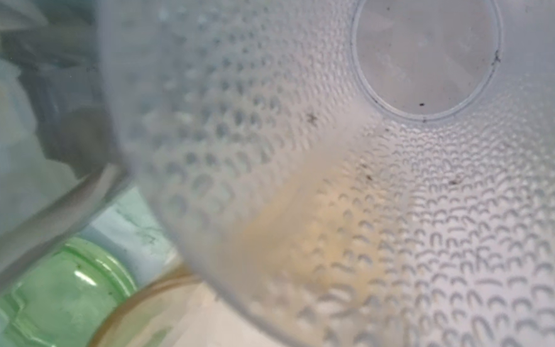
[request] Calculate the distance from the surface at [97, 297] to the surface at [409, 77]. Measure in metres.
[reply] Somewhere around 0.149 m.
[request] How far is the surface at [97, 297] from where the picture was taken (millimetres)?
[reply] 197 mm or so.
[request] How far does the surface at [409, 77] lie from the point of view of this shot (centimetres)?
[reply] Its depth is about 13.0 cm.
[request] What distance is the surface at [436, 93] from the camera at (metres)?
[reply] Depth: 0.128 m.
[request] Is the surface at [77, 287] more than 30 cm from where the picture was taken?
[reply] No.
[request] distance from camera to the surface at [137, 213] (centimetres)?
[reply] Somewhere near 18.7 cm.
